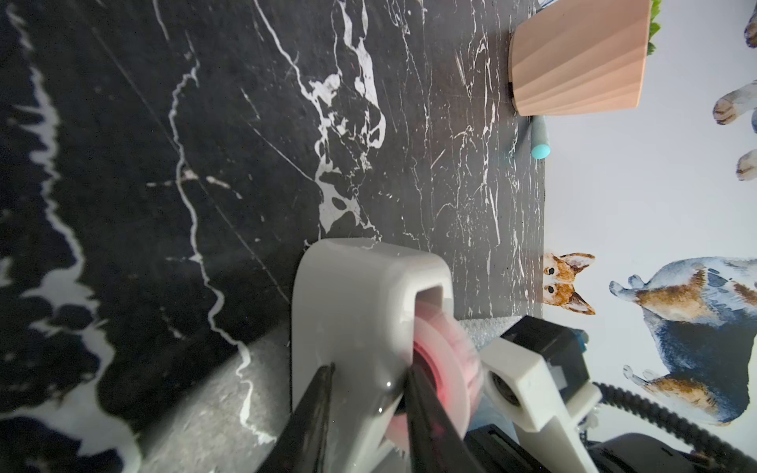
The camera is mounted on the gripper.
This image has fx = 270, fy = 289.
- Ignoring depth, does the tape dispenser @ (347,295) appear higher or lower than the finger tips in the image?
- Higher.
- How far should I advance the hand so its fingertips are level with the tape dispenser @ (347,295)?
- About 0.5 inches.
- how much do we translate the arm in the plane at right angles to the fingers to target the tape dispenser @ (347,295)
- Left by 0.3 inches, up by 1.0 inches.
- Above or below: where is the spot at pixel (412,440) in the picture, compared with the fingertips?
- Below.
